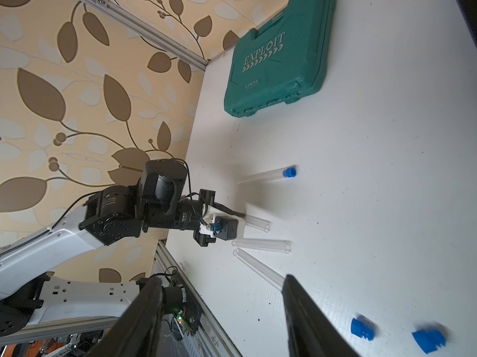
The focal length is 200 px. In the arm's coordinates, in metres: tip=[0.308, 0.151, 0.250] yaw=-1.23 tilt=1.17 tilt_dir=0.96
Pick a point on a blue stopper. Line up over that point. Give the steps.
Blue stopper: at (430, 340)
Where the gripper would land: (393, 274)
Error right in the image: about 0.017 m
Error up in the image: about -0.053 m
Image right, in the arm's axes = (cos(yaw), sin(yaw)) = (cos(-1.23), sin(-1.23)) = (0.334, -0.942)
Image up, in the arm's axes = (-sin(yaw), cos(yaw)) = (0.942, 0.334)
Move = error right * image right + error up * image up = 0.017 * (0.334, -0.942) + (-0.053) * (0.942, 0.334) = (-0.044, -0.034) m
New position = tip + move = (0.308, 0.151) + (-0.044, -0.034) = (0.264, 0.117) m
Length of the move = sqrt((-0.044)^2 + (-0.034)^2) = 0.056 m
Already lined up (within 0.02 m)? 0.056 >= 0.02, so no
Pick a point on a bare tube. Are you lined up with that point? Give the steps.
Bare tube: at (277, 246)
Where the gripper would land: (393, 274)
Error right in the image: about -0.157 m
Error up in the image: about 0.036 m
Image right, in the arm's axes = (cos(yaw), sin(yaw)) = (cos(-1.23), sin(-1.23)) = (0.334, -0.942)
Image up, in the arm's axes = (-sin(yaw), cos(yaw)) = (0.942, 0.334)
Move = error right * image right + error up * image up = -0.157 * (0.334, -0.942) + 0.036 * (0.942, 0.334) = (-0.019, 0.160) m
New position = tip + move = (0.308, 0.151) + (-0.019, 0.160) = (0.289, 0.311) m
Length of the move = sqrt((-0.019)^2 + 0.160^2) = 0.161 m
Lined up (within 0.02 m)? 0.161 >= 0.02, so no
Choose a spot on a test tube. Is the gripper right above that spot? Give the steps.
Test tube: at (287, 171)
Where the gripper would land: (393, 274)
Error right in the image: about -0.110 m
Error up in the image: about 0.151 m
Image right, in the arm's axes = (cos(yaw), sin(yaw)) = (cos(-1.23), sin(-1.23)) = (0.334, -0.942)
Image up, in the arm's axes = (-sin(yaw), cos(yaw)) = (0.942, 0.334)
Move = error right * image right + error up * image up = -0.110 * (0.334, -0.942) + 0.151 * (0.942, 0.334) = (0.106, 0.154) m
New position = tip + move = (0.308, 0.151) + (0.106, 0.154) = (0.414, 0.305) m
Length of the move = sqrt(0.106^2 + 0.154^2) = 0.187 m
Lined up (within 0.02 m)? 0.187 >= 0.02, so no
